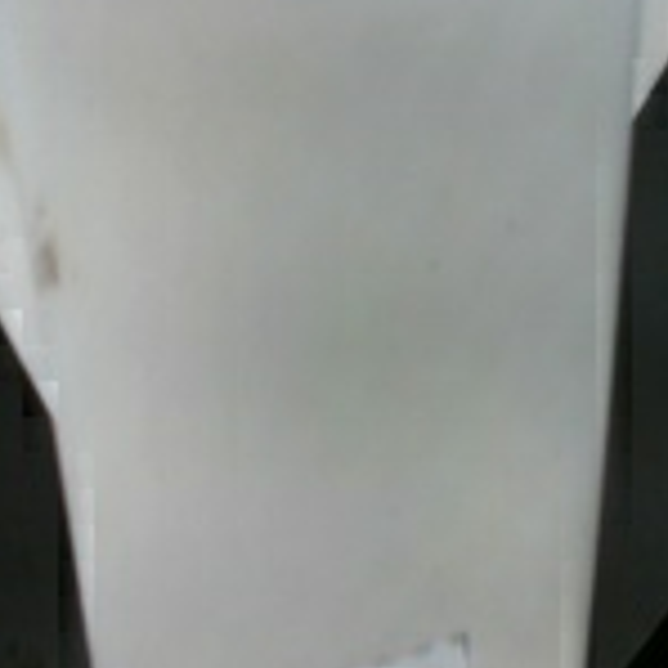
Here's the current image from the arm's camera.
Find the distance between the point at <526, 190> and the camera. 7.1 cm
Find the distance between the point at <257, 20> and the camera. 6.2 cm
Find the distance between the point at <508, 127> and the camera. 6.9 cm
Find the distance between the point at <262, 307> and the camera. 7.0 cm
